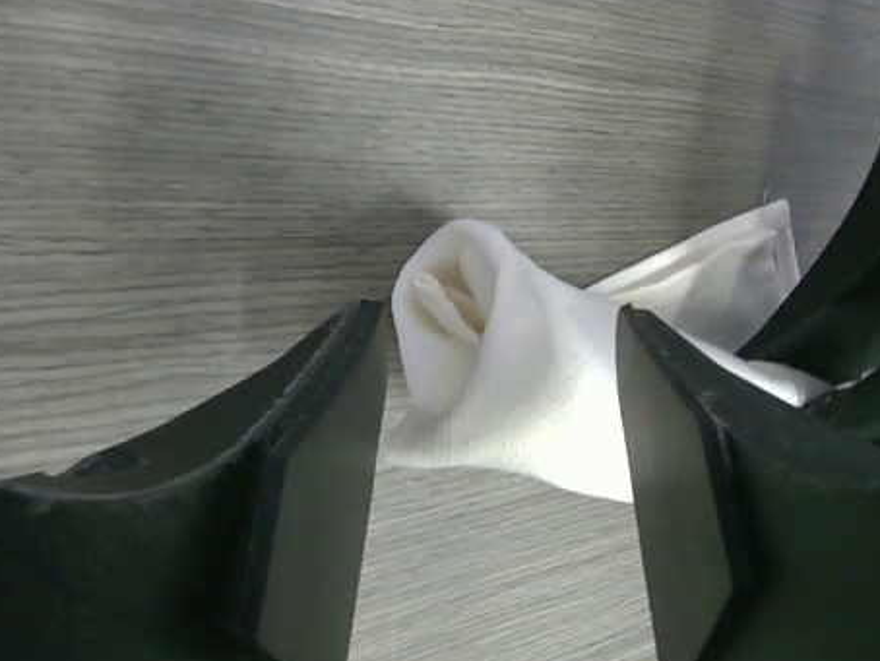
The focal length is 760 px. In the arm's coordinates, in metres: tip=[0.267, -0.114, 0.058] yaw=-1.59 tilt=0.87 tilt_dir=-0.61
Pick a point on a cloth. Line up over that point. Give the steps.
Cloth: at (504, 346)
Going straight down, the gripper lands at: (415, 283)
Gap right in the picture ≈ 0.012 m
Gap up in the picture ≈ -0.012 m
Picture right, in the arm's axes = (cos(yaw), sin(yaw)) = (cos(-1.59), sin(-1.59)) = (-0.019, -1.000)
Picture up, in the arm's axes = (-sin(yaw), cos(yaw)) = (1.000, -0.019)
Move = gap right × picture right + gap up × picture up = 0.012 × (-0.019, -1.000) + (-0.012) × (1.000, -0.019) = (-0.012, -0.012) m
New position = tip + move = (0.267, -0.114) + (-0.012, -0.012) = (0.255, -0.126) m
Length of the move = √((-0.012)² + (-0.012)²) = 0.017 m
Already lined up (within 0.02 m)? 0.017 < 0.02, so yes
